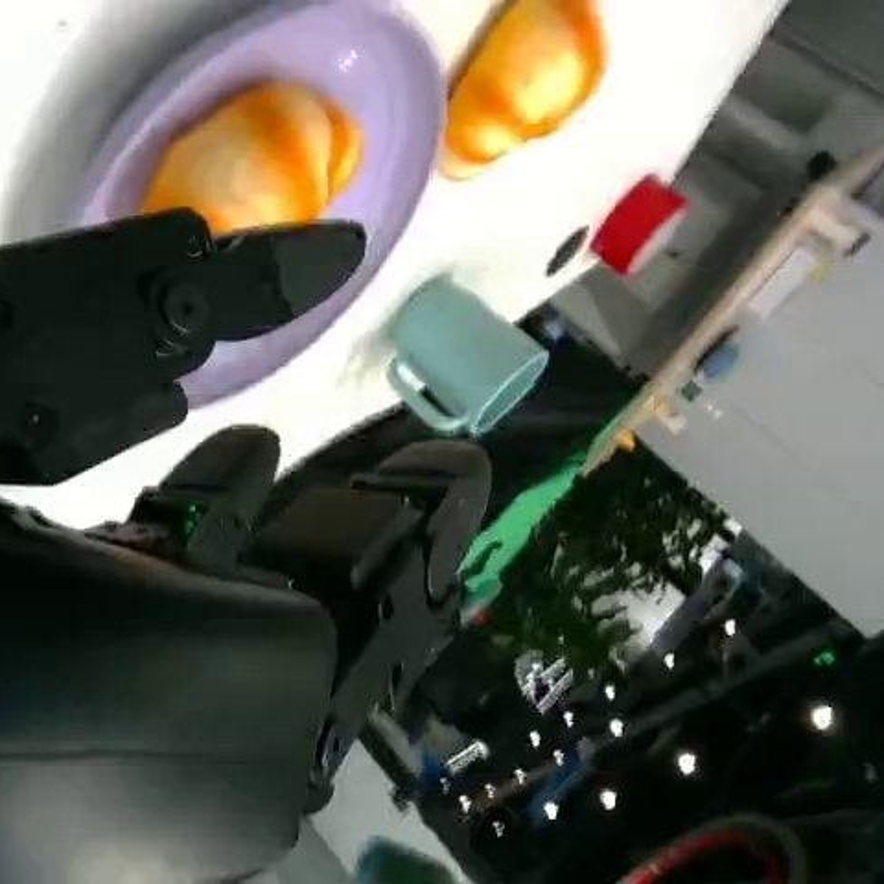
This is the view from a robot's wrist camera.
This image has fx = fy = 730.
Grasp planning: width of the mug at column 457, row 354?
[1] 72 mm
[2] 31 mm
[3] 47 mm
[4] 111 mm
[4]
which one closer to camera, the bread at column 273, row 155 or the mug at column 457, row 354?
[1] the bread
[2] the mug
[1]
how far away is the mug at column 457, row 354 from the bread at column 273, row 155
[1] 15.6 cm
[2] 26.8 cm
[2]
